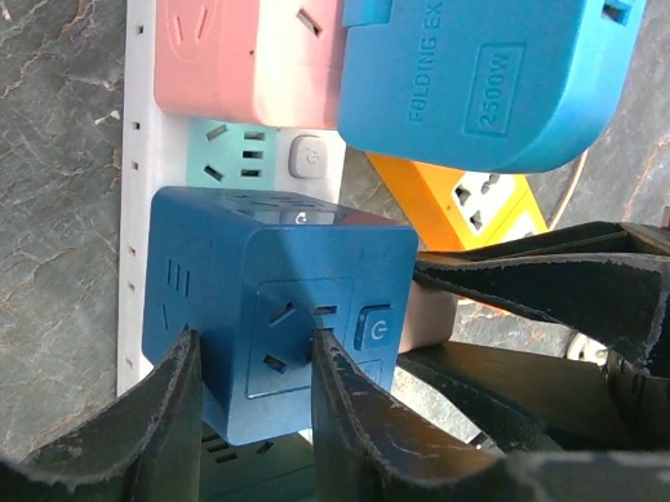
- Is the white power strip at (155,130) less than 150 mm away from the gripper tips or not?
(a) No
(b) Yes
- (b)
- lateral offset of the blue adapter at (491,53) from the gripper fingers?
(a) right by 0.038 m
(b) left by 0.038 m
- (a)
